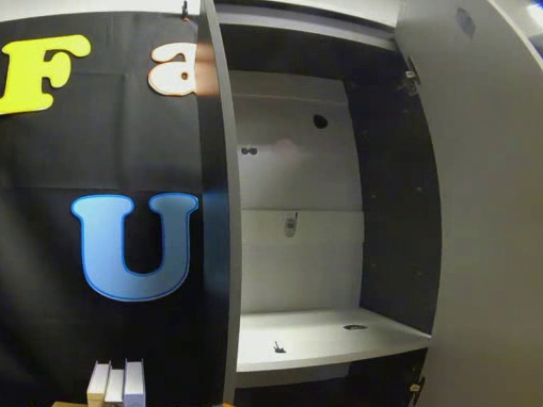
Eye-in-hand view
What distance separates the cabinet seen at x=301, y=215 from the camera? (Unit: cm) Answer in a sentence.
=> The camera sees the cabinet seen at x=301, y=215 at a depth of 77.8 cm.
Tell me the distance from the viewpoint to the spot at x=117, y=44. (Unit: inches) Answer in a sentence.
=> The spot at x=117, y=44 appears at a camera distance of 35.5 in.
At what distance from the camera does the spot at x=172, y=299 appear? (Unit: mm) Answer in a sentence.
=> The spot at x=172, y=299 lies at roughly 819 mm from the camera.
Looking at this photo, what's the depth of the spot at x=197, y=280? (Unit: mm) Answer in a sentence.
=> The spot at x=197, y=280 has a depth from the camera of 851 mm.
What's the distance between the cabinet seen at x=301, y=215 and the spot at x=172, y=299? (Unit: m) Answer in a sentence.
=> Measured point to point, the cabinet seen at x=301, y=215 and the spot at x=172, y=299 are 0.408 m apart.
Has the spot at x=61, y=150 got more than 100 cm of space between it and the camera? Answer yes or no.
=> No.
